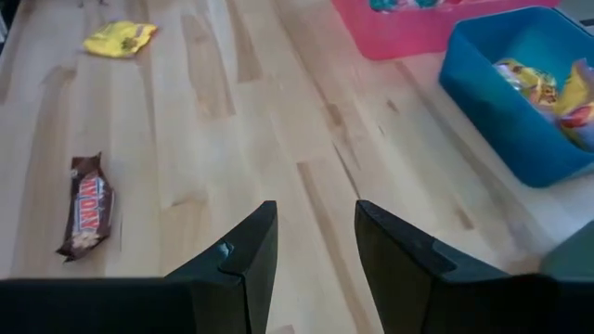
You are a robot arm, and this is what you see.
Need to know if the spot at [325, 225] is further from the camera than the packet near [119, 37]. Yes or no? no
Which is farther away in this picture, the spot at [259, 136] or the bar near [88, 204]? The spot at [259, 136], it's more distant.
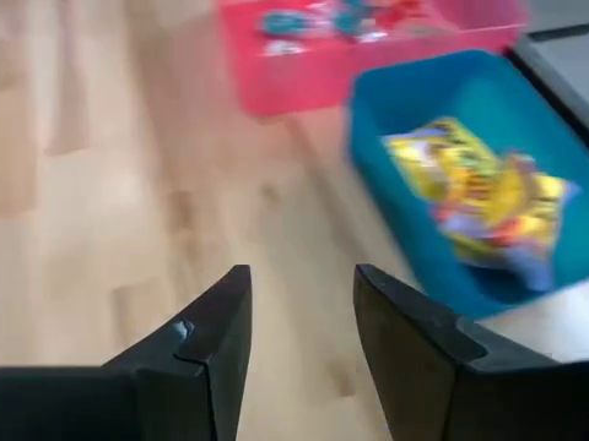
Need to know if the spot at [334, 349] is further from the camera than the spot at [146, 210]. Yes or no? no
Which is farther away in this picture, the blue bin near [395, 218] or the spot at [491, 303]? The blue bin near [395, 218], it's more distant.
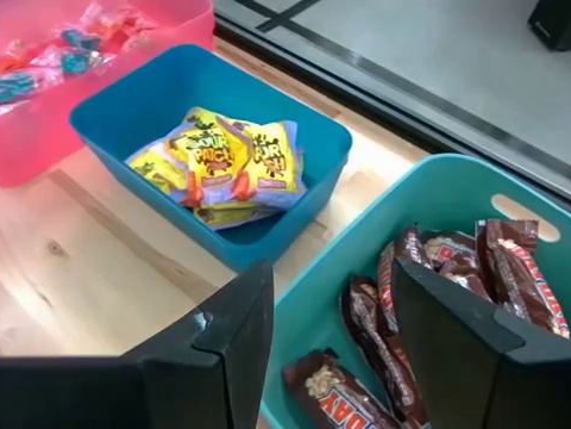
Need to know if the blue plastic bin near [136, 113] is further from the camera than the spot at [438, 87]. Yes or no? no
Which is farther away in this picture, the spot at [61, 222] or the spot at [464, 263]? The spot at [61, 222], it's more distant.
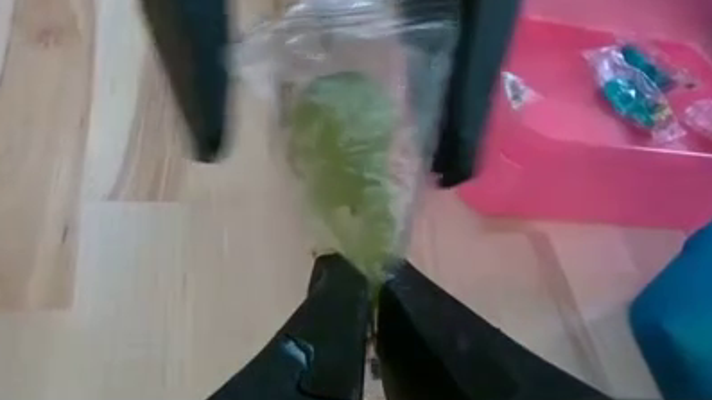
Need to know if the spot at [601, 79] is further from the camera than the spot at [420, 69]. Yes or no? yes
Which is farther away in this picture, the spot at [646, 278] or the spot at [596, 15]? The spot at [596, 15], it's more distant.
